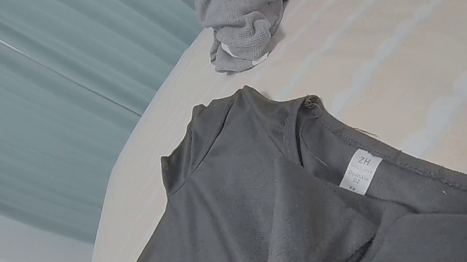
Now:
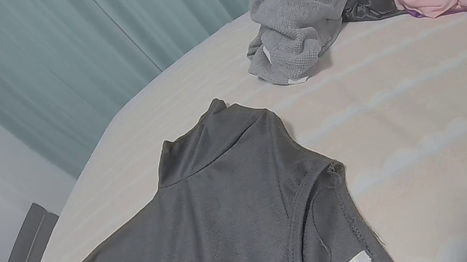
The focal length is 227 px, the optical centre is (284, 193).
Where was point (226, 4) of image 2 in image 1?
[178, 34]
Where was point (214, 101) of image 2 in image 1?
[195, 108]
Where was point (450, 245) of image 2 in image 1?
[434, 111]
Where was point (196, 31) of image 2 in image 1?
[160, 67]
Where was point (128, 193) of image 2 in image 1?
[143, 220]
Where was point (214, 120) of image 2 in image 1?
[199, 122]
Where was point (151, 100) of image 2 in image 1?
[140, 140]
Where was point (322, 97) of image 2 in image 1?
[285, 60]
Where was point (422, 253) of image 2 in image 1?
[411, 128]
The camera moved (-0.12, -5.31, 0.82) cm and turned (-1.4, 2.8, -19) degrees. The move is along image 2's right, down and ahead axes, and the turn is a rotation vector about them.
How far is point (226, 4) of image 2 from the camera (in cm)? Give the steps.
Match in image 1: (178, 34)
Lens distortion: too large to triangulate
Depth ≈ 108.1 cm
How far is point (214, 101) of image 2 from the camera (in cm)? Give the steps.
Match in image 1: (195, 108)
Lens distortion: too large to triangulate
Depth ≈ 35.0 cm
